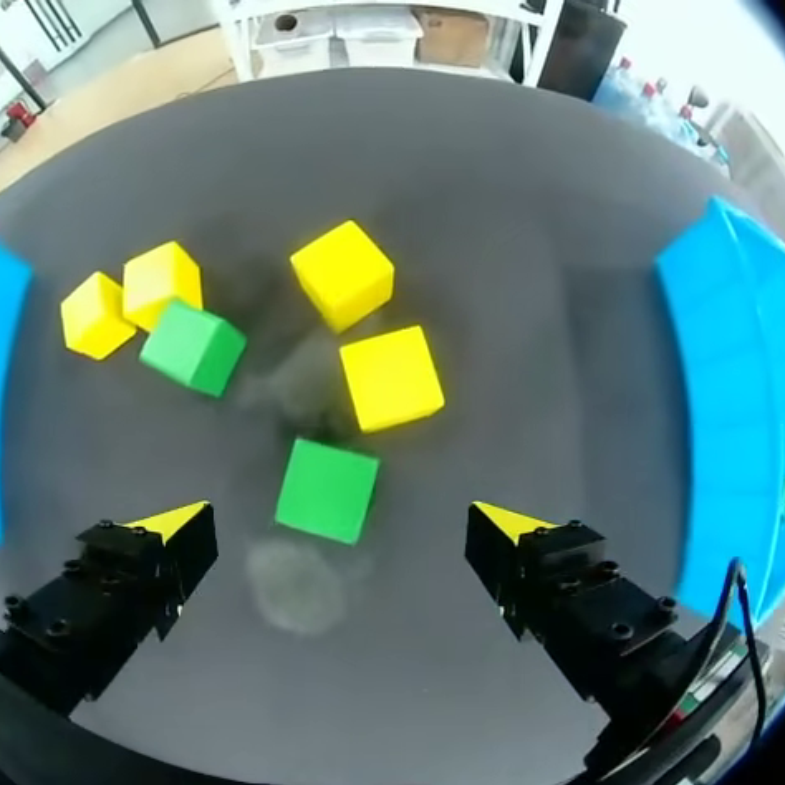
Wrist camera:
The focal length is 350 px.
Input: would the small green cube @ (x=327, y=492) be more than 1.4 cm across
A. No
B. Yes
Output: B
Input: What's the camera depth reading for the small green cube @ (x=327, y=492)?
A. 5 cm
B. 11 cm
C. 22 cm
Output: B
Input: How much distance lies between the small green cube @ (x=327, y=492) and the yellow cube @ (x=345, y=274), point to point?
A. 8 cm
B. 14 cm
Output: A
